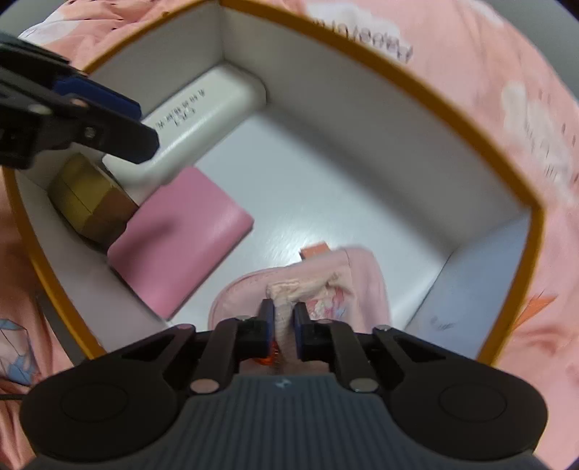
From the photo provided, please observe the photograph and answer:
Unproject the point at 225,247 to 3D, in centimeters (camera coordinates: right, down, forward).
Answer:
(-4.4, 0.3, 20.2)

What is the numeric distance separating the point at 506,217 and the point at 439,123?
3.04 inches

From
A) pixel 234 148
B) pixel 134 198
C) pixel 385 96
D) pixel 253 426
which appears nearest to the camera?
pixel 253 426

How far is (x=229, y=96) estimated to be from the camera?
0.217 metres

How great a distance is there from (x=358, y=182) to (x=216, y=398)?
20.9 centimetres

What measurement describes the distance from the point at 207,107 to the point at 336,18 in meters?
0.214

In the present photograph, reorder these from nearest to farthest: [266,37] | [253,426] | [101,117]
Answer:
[253,426]
[101,117]
[266,37]

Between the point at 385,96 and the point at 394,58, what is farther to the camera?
the point at 394,58

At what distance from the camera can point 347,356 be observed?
0.071 metres

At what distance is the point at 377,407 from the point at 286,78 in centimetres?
22.6

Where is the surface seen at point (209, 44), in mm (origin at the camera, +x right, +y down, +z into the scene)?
(-72, -190, 202)

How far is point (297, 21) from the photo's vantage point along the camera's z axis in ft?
0.448

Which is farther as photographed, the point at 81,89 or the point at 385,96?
the point at 385,96

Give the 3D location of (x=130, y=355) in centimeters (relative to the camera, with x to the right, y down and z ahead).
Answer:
(-4.6, 3.4, 6.6)

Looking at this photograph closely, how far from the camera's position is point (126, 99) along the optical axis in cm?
12.6

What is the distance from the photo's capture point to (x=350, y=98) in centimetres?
16.7

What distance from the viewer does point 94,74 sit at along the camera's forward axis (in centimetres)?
13.5

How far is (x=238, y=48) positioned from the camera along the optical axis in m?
0.195

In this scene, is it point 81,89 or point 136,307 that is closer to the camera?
point 81,89

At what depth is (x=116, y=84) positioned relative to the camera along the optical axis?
160 mm

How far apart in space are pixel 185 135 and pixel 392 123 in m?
0.165

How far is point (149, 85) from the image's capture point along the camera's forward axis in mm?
190

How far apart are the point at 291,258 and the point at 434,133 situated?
0.446 ft
